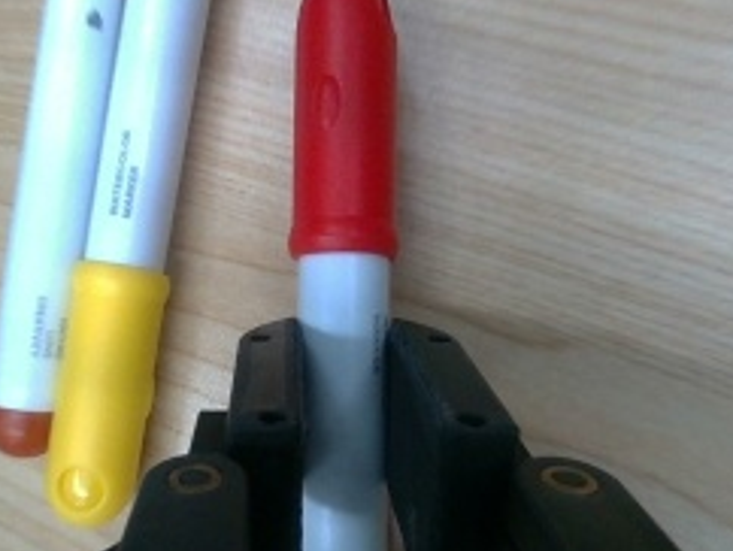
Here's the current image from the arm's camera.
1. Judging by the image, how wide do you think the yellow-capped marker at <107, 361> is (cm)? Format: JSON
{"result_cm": 1.6}
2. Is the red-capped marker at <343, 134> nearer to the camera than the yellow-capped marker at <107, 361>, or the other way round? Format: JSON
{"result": "red-capped marker"}
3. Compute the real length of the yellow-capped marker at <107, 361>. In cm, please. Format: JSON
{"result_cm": 4.6}
